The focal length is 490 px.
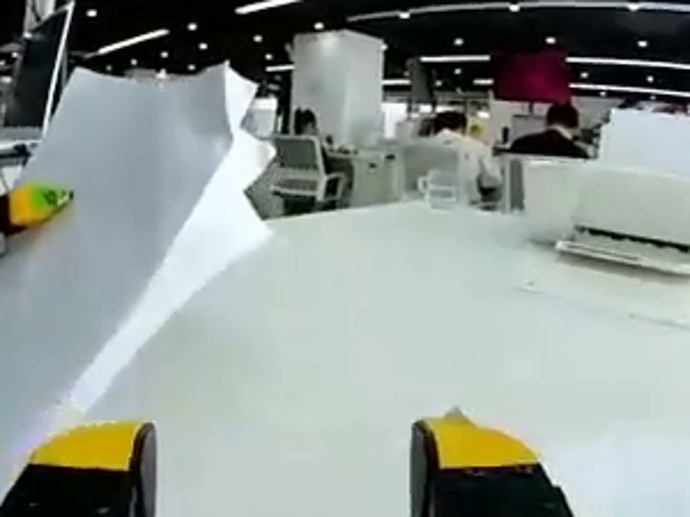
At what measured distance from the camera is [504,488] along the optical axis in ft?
0.260

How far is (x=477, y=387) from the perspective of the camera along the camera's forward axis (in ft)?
1.075

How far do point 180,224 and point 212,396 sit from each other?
0.369ft

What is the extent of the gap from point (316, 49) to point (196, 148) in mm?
5539

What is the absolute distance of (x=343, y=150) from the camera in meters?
4.138

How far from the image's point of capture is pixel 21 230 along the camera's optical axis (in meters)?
0.310

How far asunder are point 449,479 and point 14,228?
351 millimetres

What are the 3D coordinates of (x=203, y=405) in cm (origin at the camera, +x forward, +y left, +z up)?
(28.0, 8.4, -9.2)

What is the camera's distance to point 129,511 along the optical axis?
0.229ft

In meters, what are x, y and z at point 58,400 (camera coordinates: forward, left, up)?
(0.208, 0.142, -0.077)

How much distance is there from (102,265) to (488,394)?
26.5 cm

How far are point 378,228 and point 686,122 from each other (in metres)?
0.735

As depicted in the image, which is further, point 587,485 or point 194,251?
point 194,251

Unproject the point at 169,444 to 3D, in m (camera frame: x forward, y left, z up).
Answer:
(0.235, 0.091, -0.103)

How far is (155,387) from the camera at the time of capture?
292 millimetres

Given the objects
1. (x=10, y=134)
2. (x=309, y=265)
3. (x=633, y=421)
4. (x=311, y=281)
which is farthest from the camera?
(x=10, y=134)

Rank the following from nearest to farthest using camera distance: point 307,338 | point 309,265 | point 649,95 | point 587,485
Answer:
point 587,485 → point 307,338 → point 309,265 → point 649,95

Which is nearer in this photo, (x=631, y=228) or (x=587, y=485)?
(x=587, y=485)

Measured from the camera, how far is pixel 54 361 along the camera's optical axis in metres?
0.226

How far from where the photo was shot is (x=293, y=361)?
352mm

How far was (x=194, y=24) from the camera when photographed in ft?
16.208

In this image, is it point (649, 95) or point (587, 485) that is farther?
point (649, 95)

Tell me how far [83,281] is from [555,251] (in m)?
0.720
